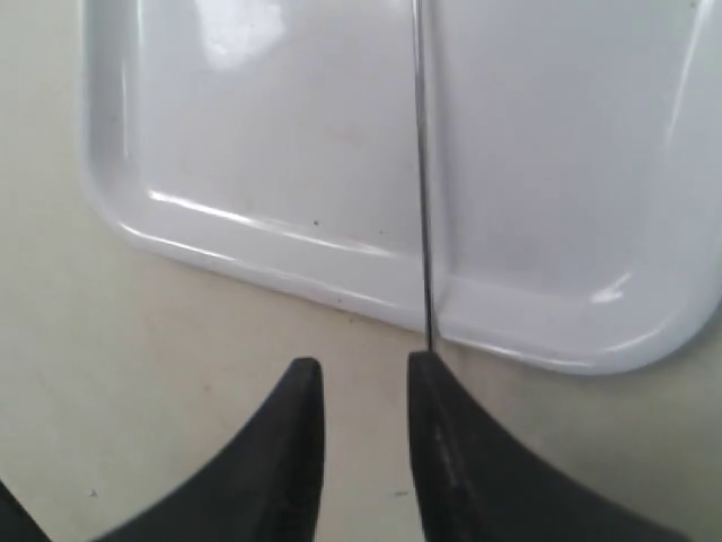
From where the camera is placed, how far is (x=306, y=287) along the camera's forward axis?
171 millimetres

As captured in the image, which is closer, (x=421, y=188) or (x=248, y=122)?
(x=421, y=188)

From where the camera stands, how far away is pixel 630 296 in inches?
5.30

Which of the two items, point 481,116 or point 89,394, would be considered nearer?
point 481,116

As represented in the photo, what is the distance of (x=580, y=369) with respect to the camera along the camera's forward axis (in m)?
0.139

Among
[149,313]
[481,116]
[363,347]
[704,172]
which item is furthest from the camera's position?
[149,313]

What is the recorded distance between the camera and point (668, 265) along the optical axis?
0.424 ft

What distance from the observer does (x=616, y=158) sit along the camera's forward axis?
132mm

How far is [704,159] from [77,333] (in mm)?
228

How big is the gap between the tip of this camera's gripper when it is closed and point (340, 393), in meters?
0.063

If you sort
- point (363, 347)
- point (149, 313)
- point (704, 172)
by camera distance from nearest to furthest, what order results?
point (704, 172) < point (363, 347) < point (149, 313)

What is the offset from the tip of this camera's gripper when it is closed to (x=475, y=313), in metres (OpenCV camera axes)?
(0.030, -0.016, 0.030)

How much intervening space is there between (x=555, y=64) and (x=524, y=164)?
2.4 cm

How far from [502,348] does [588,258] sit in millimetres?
32

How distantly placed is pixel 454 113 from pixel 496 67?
1.5cm

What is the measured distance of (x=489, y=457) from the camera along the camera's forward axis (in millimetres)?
76

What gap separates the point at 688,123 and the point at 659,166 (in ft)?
0.035

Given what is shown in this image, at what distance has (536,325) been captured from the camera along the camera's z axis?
0.473ft

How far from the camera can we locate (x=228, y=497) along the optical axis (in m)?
0.068

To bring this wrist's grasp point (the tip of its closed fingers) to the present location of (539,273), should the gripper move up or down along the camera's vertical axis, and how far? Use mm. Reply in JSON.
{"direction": "up", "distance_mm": 27}

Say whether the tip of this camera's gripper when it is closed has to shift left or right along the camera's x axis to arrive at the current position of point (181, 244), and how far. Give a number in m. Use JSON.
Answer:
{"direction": "left", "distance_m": 0.062}

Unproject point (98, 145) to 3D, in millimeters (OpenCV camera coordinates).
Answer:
(-92, -36, 197)

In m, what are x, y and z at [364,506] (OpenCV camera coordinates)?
(0.002, 0.085, 0.185)

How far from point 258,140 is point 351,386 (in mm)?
84

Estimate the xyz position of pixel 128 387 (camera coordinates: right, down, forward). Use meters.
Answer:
(-0.093, 0.056, 0.225)

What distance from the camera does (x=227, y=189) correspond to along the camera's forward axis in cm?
18.3

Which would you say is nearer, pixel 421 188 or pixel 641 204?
pixel 641 204
